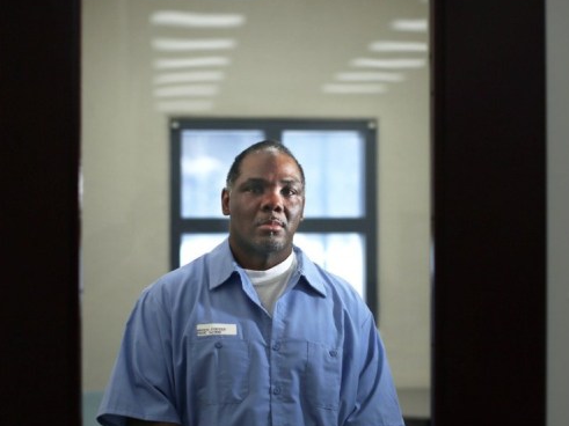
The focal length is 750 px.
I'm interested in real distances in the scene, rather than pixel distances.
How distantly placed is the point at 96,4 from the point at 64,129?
7.52 feet

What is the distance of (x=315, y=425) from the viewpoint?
6.36ft

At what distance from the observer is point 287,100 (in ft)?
12.7

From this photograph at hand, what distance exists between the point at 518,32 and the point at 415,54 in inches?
111

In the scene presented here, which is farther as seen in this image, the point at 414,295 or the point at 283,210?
the point at 414,295

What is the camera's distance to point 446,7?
4.00 feet

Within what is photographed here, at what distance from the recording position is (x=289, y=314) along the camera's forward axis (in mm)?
2075

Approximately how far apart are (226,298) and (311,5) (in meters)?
2.22

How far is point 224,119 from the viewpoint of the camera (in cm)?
383

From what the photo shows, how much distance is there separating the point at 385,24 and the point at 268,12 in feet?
1.99

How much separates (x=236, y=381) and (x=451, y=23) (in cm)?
110

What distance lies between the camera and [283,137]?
390cm

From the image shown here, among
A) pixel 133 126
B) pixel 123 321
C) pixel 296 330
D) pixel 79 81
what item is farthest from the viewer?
pixel 133 126

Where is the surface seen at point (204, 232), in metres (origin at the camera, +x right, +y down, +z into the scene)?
(-0.40, 0.10, 3.71)

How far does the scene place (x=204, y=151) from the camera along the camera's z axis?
378 cm

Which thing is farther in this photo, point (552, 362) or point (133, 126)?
point (133, 126)

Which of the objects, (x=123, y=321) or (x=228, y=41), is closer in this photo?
(x=123, y=321)

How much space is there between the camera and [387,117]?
13.0 feet

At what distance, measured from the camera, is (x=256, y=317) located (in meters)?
2.05

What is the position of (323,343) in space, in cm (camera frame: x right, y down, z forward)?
(11, 36, 204)

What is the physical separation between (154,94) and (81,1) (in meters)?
2.58

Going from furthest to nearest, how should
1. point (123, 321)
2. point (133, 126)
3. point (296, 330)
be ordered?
point (133, 126) > point (123, 321) > point (296, 330)

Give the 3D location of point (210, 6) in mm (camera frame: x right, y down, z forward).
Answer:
(-370, -1031, 3768)
